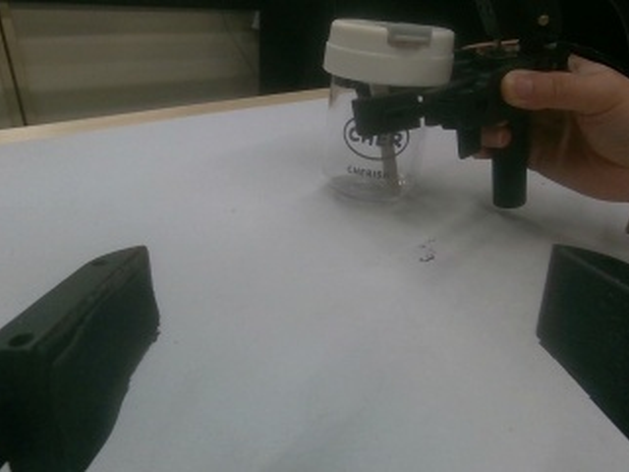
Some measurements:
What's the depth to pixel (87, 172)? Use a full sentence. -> The picture puts pixel (87, 172) at a depth of 31.1 cm.
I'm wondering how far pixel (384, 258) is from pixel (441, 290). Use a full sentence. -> The vector from pixel (441, 290) to pixel (384, 258) has a length of 3.9 cm.
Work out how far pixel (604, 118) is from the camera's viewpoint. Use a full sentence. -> The range from the camera to pixel (604, 118) is 24.5 cm.
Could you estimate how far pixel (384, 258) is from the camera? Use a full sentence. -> The distance between the camera and pixel (384, 258) comes out to 26.0 cm.
